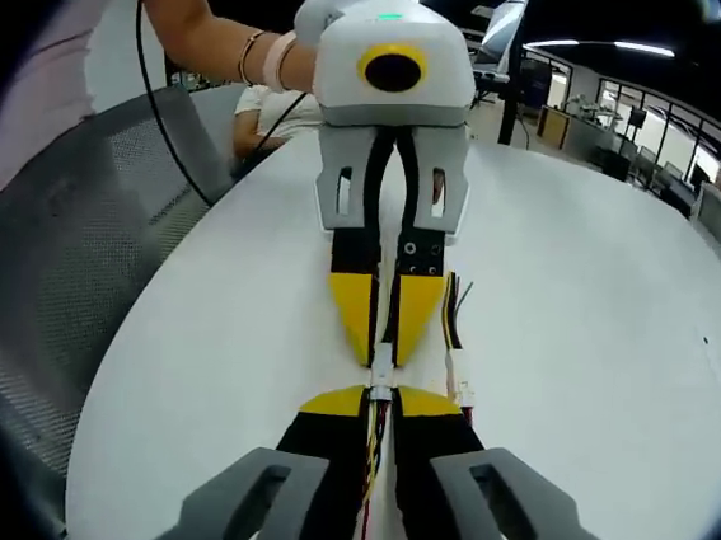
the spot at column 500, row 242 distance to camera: 22 cm
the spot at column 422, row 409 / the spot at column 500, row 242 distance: 18 cm
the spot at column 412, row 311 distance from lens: 13 cm
